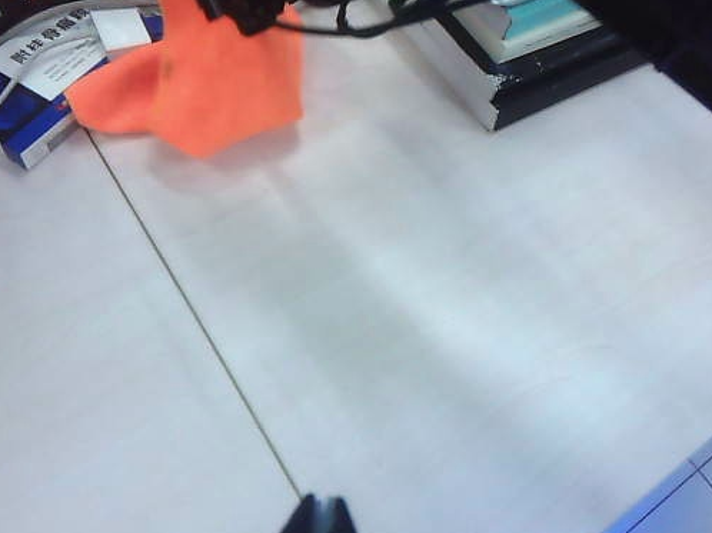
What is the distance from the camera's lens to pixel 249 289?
1.680ft

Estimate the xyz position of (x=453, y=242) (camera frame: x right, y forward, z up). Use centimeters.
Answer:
(8.5, 55.5, 2.1)

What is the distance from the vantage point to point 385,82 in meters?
0.636

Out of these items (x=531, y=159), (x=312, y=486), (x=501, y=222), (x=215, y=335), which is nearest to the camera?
(x=312, y=486)

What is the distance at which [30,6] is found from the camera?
1.876 ft

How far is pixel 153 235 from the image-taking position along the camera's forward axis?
52.6 cm

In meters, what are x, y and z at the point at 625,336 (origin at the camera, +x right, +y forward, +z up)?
(0.223, 0.529, -0.058)

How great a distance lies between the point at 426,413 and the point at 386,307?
0.089m

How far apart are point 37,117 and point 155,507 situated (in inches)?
12.71

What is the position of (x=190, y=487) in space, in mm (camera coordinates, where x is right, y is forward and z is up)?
(-108, 440, -146)

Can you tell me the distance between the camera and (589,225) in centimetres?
58.0

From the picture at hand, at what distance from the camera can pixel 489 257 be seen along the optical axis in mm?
551

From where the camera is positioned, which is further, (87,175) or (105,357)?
(87,175)

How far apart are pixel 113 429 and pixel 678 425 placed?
1.364ft

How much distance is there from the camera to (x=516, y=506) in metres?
0.456

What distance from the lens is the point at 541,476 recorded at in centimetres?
46.8

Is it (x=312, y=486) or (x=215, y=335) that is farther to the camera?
(x=215, y=335)

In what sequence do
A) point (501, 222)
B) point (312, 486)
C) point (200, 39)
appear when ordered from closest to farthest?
point (312, 486), point (200, 39), point (501, 222)

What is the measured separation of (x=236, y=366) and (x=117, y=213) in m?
0.163

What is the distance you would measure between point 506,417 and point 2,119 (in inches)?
18.15

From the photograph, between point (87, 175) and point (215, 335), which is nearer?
point (215, 335)

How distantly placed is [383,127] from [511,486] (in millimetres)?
332

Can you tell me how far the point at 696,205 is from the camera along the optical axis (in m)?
0.606
